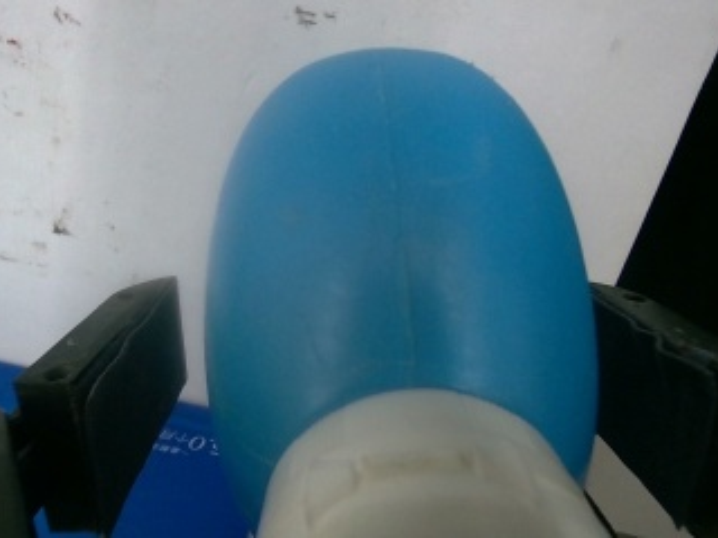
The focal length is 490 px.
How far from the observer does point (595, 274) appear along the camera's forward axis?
0.759ft

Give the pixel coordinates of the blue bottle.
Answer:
[398,258]

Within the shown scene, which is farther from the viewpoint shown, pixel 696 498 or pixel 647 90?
pixel 647 90

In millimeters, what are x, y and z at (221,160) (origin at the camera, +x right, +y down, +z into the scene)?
(-60, -47, 208)

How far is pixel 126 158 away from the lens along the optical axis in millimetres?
206

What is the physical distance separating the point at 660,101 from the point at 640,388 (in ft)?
0.562

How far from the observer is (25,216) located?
0.213 meters

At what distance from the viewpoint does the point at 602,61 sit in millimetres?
201

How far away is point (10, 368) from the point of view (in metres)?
0.232

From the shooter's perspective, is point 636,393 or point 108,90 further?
point 108,90

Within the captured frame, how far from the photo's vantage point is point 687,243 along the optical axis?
356 millimetres

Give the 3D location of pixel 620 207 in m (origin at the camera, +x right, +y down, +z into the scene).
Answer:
(0.114, -0.027, 0.221)

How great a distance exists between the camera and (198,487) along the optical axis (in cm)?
19.8

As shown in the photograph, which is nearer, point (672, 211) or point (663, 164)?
point (663, 164)

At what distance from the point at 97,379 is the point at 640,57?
0.224m

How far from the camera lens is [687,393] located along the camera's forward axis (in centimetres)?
7.3

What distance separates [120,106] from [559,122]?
0.185 m

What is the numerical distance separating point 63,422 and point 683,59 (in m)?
0.242
